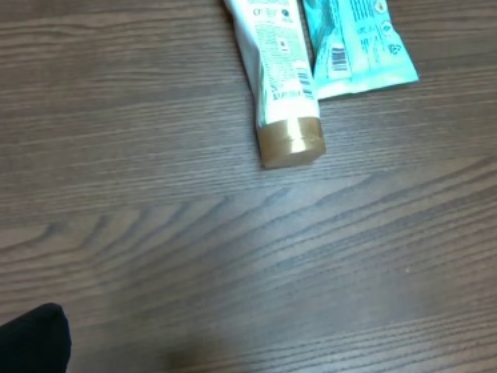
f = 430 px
Compared with the fingertips, the green packet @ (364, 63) sits off to the side by 2in to the right.
Along the gripper's pointing direction, the green packet lies ahead of the fingertips by 11in.
